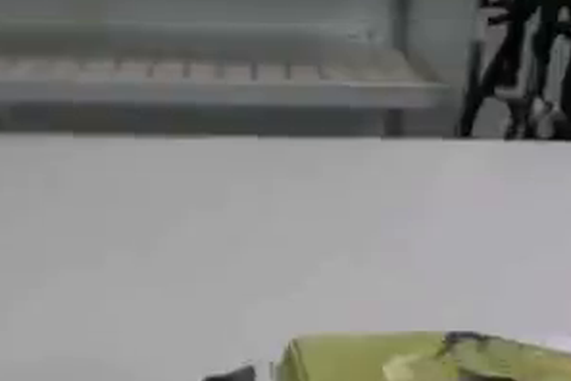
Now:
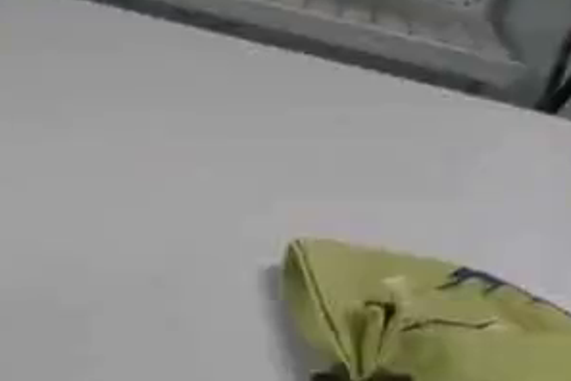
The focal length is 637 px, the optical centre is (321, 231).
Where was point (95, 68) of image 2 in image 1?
[50, 208]
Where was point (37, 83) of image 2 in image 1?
[0, 241]
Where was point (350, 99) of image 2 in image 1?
[296, 175]
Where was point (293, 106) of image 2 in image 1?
[246, 198]
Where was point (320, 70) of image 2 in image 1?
[259, 151]
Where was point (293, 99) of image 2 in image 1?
[244, 190]
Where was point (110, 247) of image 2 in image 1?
out of view
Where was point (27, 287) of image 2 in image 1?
out of view
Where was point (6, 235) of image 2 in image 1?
out of view
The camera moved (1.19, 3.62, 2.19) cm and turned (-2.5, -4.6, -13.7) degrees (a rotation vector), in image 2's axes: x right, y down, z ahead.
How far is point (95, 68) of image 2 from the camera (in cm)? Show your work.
Same point in image 1: (50, 208)
Lens distortion: small
With the camera's turn undone = (50, 208) rotated by (2.5, 4.6, 13.7) degrees = (123, 125)
Shift in y = 125 - 68 = 57 px
Pixels from centre = 125 - 231 = -106 px
Depth = (focal length * move down - pixels from centre * move ahead) / shift = (637 * 3.62 - (-106) * 2.19) / 57 = (2305.94 - (-232.14)) / 57 = 2538.08 / 57 = 44.5 cm
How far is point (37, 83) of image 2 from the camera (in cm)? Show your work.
Same point in image 1: (0, 241)
Lens distortion: small
With the camera's turn undone = (0, 241) rotated by (2.5, 4.6, 13.7) degrees = (70, 146)
Shift in y = 146 - 83 = 63 px
Pixels from centre = 146 - 231 = -85 px
Depth = (focal length * move down - pixels from centre * move ahead) / shift = (637 * 3.62 - (-85) * 2.19) / 63 = (2305.94 - (-186.15)) / 63 = 2492.09 / 63 = 39.6 cm
